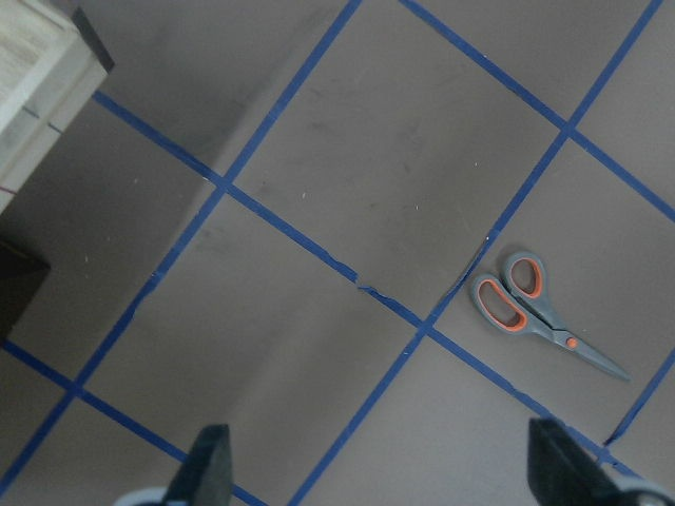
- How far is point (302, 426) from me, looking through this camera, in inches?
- 19.0 in
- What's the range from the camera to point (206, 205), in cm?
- 45.5 cm
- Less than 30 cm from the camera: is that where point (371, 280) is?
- no
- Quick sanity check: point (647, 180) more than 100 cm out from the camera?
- no
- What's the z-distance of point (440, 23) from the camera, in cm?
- 45.8 cm
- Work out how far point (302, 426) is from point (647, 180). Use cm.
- 42.1 cm
